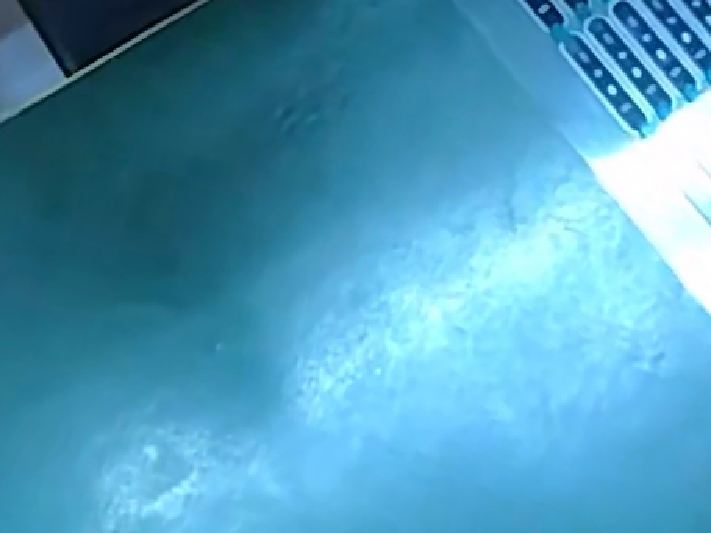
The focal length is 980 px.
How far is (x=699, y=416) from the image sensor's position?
0.280 metres

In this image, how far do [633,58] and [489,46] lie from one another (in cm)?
4.0

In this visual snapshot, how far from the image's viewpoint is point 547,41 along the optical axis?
0.946 ft

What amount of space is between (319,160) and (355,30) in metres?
0.040

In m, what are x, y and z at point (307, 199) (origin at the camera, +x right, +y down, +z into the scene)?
(-0.015, -0.020, 0.281)

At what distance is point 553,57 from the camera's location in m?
0.288

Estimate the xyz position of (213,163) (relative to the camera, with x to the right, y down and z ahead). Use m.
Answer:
(-0.042, -0.030, 0.279)

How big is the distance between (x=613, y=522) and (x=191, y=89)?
16.4cm

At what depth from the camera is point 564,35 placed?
0.948 ft

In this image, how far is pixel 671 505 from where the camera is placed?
278 mm

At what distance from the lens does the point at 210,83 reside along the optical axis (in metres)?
0.278

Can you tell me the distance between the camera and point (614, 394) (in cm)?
28.1

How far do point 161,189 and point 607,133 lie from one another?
0.420 ft

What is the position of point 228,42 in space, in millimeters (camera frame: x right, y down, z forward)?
(-37, -65, 278)

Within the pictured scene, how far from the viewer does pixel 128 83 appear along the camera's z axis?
0.905 feet

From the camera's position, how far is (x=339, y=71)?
0.928 feet
